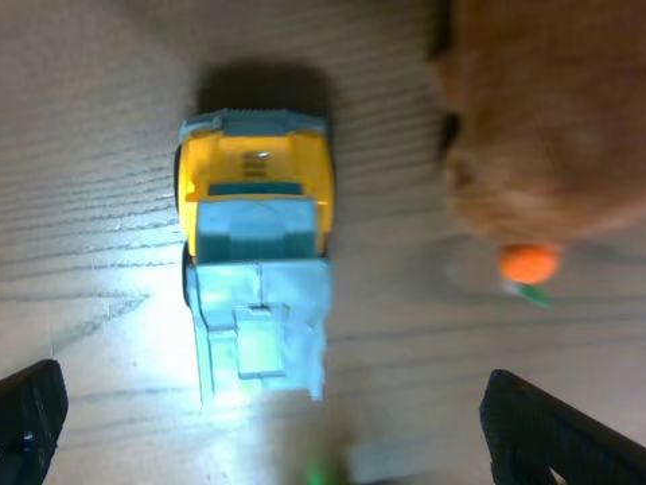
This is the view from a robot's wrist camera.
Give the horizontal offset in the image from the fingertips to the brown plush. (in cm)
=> From here, 8.5 centimeters to the right.
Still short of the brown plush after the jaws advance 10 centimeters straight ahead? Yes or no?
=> No
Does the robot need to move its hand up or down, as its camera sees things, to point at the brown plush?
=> The answer is up.
